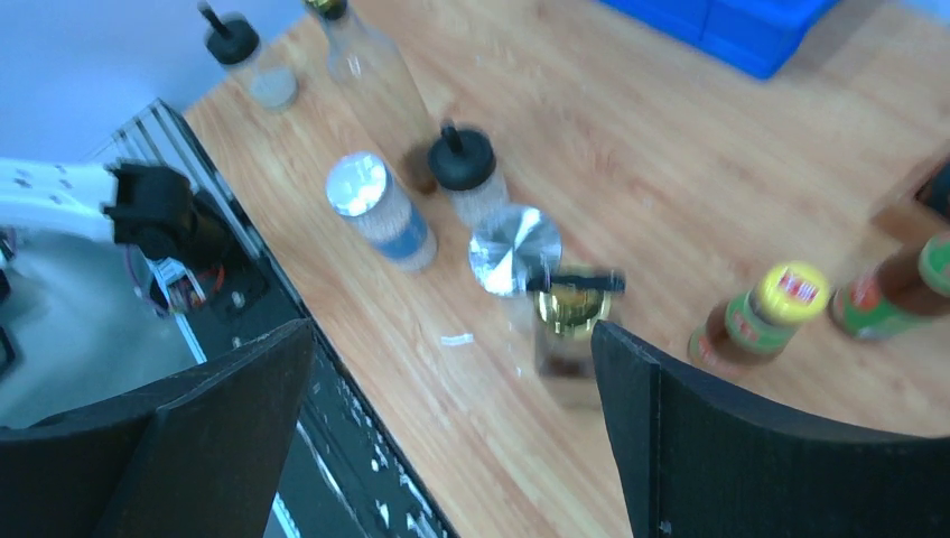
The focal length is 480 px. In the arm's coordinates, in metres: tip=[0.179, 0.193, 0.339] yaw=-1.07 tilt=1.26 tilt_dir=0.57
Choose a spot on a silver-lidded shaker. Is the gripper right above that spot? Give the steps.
Silver-lidded shaker: pixel (368, 196)
Where the gripper would land: (540, 419)
Offset right in the picture ~ -0.122 m
Offset up in the picture ~ 0.166 m
Picture right, in the arm's axes = (cos(yaw), sin(yaw)) = (cos(-1.07), sin(-1.07)) = (0.480, -0.877)
Picture up, in the arm's axes = (-sin(yaw), cos(yaw)) = (0.877, 0.480)
Move = offset right * picture right + offset up * picture up = -0.122 * (0.480, -0.877) + 0.166 * (0.877, 0.480) = (0.087, 0.187) m
Goal = tip + move = (0.179, 0.193) + (0.087, 0.187) = (0.266, 0.380) m
Length of the move = sqrt(0.087**2 + 0.187**2) = 0.206 m
Lined up (within 0.02 m)? 0.206 >= 0.02, so no
